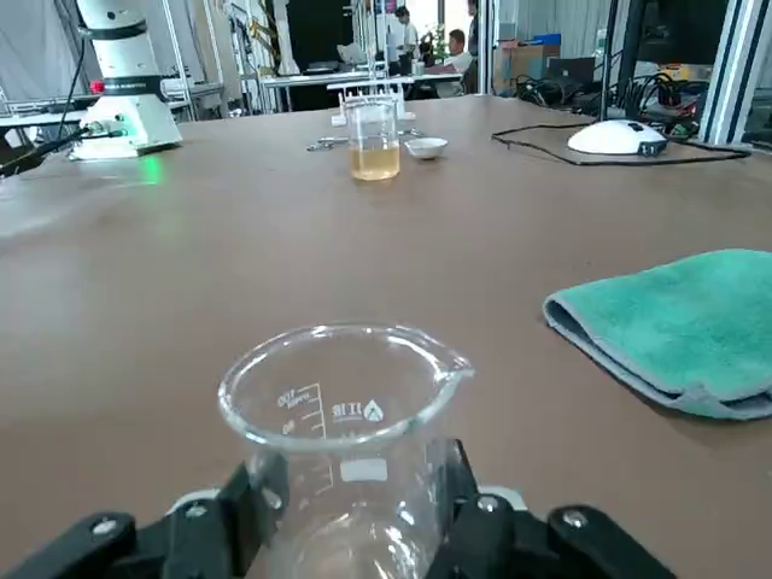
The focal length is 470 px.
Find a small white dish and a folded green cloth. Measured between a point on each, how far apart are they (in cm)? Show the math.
Small white dish: at (423, 146), depth ≈ 75.1 cm
Folded green cloth: at (676, 320), depth ≈ 24.9 cm
Offset in the image plane ≈ 26.7 cm
Depth offset = 75.1 - 24.9 = 50.2 cm
Total distance = sqrt(offset in the image plane^2 + depth offset^2) = sqrt(26.7^2 + 50.2^2) = 56.9 cm
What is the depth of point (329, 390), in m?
0.150
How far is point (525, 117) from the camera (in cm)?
110.9
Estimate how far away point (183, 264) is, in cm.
41.0
